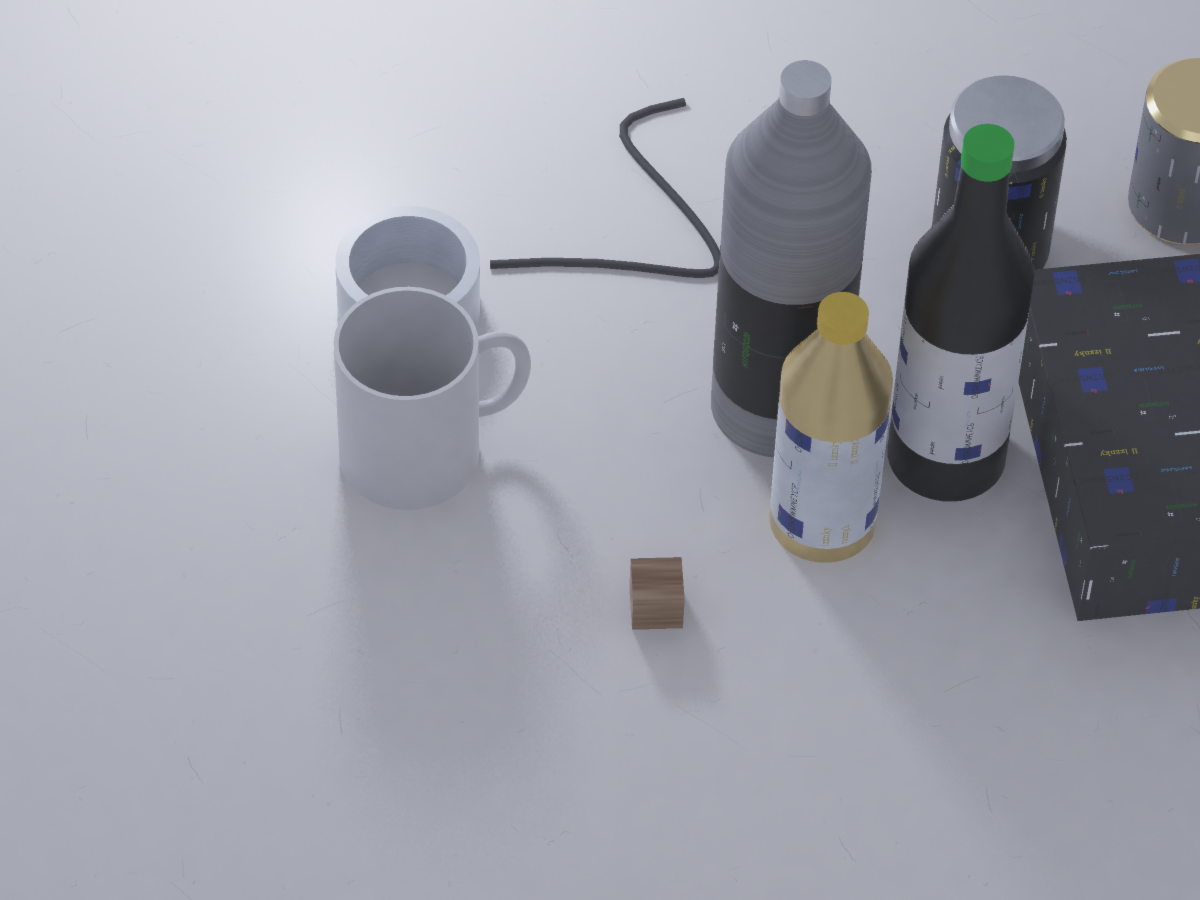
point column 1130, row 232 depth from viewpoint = 2.89 meters.
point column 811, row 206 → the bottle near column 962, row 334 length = 0.12 meters.
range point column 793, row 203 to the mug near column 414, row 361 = 0.31 meters.
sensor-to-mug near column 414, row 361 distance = 2.76 meters.
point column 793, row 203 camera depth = 2.58 meters.
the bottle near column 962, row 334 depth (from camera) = 2.62 meters.
